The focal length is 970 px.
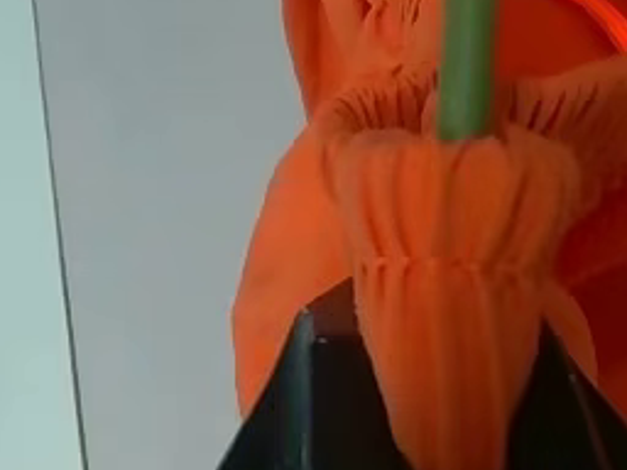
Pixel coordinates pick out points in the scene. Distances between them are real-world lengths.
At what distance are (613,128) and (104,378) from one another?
263 millimetres

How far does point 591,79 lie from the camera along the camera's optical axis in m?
0.075

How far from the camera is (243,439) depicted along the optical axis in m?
0.068

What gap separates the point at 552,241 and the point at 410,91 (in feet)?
0.053

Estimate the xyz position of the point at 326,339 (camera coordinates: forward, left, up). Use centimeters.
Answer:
(7.1, -0.1, -0.8)

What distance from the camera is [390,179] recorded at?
6.6 cm

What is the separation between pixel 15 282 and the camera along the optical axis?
0.353 m

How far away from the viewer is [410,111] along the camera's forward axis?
7.4cm

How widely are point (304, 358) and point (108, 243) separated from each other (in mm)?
275

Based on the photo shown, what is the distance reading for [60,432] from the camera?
31.9cm

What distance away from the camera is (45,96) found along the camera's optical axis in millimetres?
377

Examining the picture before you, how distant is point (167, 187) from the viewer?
329mm

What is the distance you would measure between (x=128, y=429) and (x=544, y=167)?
0.259m

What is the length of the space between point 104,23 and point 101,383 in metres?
0.141

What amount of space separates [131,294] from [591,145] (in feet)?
0.851

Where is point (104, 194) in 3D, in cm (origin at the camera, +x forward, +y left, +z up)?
(34.4, 7.4, 1.4)

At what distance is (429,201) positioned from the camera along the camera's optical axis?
65mm

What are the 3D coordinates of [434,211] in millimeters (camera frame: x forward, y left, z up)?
(65, -8, 2)
